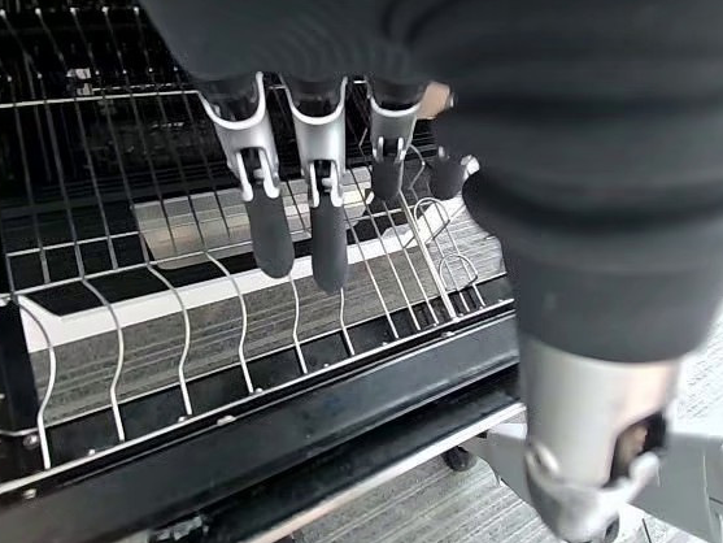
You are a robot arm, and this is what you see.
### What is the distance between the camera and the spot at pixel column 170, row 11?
Somewhere near 6.8 centimetres.

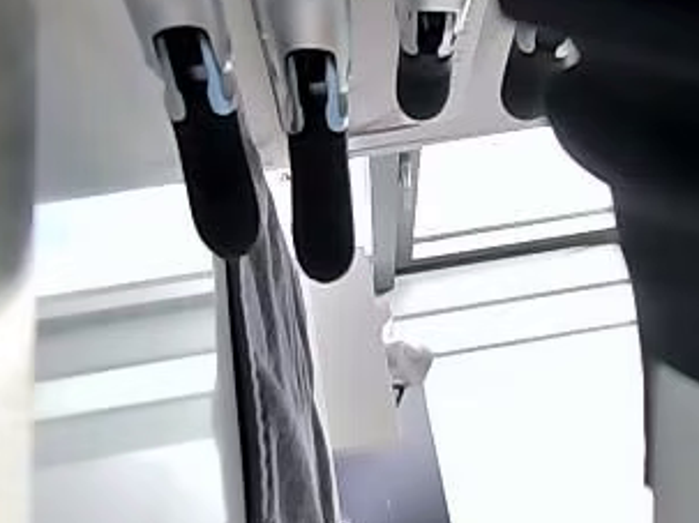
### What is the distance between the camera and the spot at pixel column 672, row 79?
Somewhere near 6.0 centimetres.

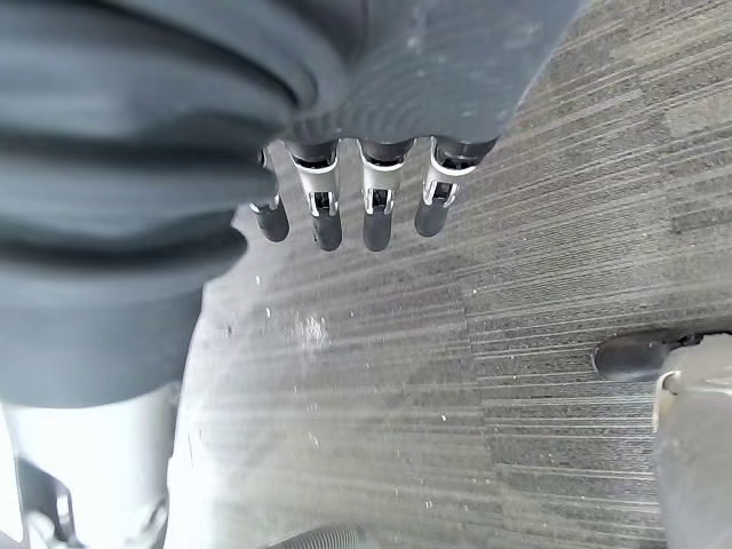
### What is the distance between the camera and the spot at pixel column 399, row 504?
Somewhere near 71.5 centimetres.

